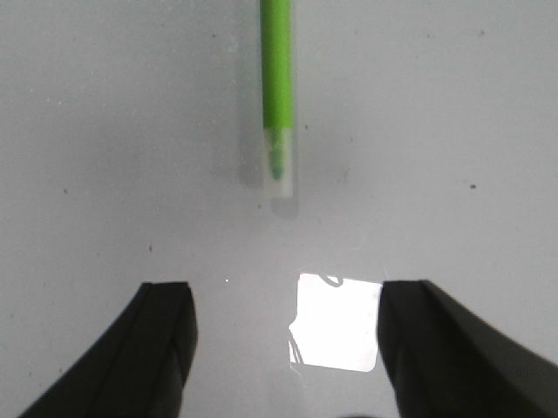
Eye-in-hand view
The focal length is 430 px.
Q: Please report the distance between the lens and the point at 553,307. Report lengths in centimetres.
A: It's 24.2 cm away.
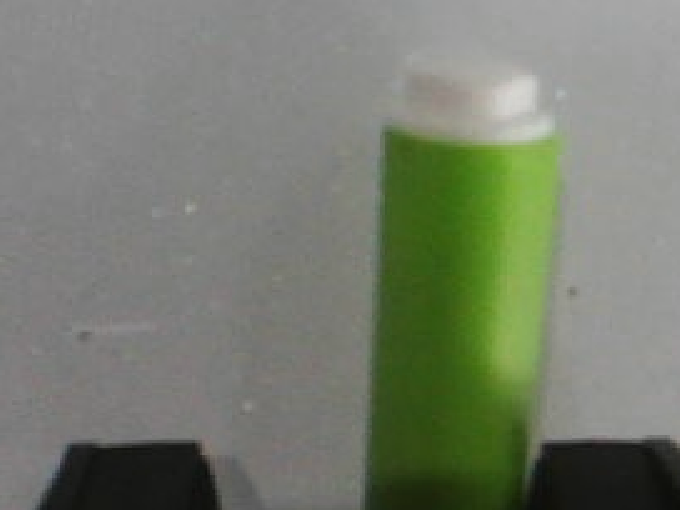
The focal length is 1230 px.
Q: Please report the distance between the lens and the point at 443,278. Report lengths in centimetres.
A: It's 10.6 cm away.
